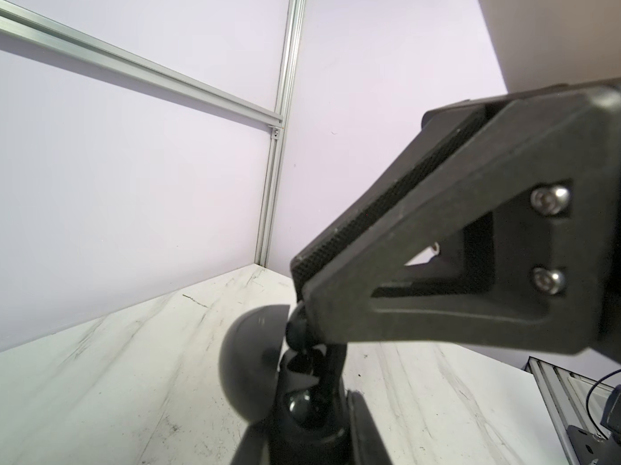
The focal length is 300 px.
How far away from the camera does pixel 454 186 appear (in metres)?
0.072

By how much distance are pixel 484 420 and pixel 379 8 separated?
2.680ft

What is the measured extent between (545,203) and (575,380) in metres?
0.781

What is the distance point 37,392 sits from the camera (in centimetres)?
35.1

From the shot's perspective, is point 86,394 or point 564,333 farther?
point 86,394

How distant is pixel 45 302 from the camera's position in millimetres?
455

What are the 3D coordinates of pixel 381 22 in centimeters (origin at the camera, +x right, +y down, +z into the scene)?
(16.7, -46.4, 71.9)

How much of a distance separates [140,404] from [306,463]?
38.9cm

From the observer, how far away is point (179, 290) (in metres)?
0.642

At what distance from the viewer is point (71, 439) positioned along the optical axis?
1.007 ft

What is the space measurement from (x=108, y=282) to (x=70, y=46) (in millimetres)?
343

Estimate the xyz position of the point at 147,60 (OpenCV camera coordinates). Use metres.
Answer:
(-0.254, -0.250, 0.476)

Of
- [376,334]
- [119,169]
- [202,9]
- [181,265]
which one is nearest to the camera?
[376,334]

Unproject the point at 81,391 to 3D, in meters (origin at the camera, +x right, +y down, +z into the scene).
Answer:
(-0.280, 0.183, 0.364)

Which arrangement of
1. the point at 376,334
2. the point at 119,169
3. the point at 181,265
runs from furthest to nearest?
1. the point at 181,265
2. the point at 119,169
3. the point at 376,334

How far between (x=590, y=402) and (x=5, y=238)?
0.977m

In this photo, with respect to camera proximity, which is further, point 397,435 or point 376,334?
point 397,435

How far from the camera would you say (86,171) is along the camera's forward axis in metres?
0.461

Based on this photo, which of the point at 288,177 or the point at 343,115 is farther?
the point at 288,177

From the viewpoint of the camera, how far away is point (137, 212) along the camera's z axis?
1.809 feet

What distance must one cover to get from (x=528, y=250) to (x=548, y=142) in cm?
2.9

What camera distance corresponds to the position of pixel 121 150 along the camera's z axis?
1.641ft

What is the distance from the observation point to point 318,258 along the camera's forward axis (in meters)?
0.089
